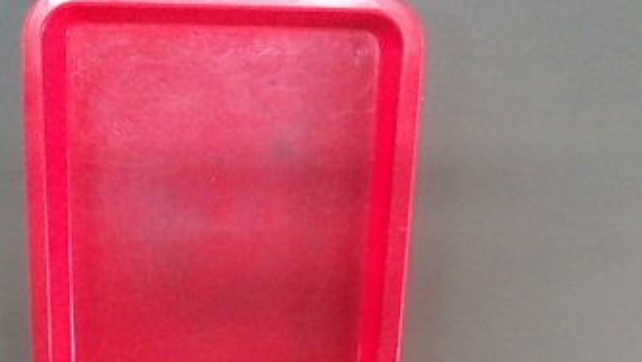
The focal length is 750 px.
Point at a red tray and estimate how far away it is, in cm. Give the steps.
Location: (219, 134)
Opposite edges: (29, 216), (408, 224)
Size in pixels = √((408 − 29)² + (224 − 216)²) = 379 px
Real size ≈ 26.2 cm
Depth = focal length × real size / size in pixels = 750 × 26.2 / 379 = 51.8 cm
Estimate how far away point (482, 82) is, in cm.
51.9
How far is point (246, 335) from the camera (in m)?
0.565
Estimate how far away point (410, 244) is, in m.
0.547
